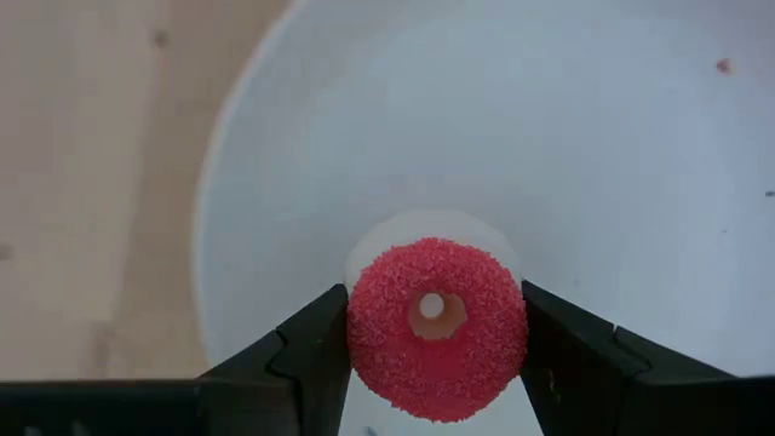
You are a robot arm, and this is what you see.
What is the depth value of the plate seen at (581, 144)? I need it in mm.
123 millimetres
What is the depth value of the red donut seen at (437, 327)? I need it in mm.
94 millimetres
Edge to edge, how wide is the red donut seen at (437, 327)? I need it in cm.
4.2 centimetres
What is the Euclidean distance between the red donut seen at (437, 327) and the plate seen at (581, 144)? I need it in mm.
75 millimetres
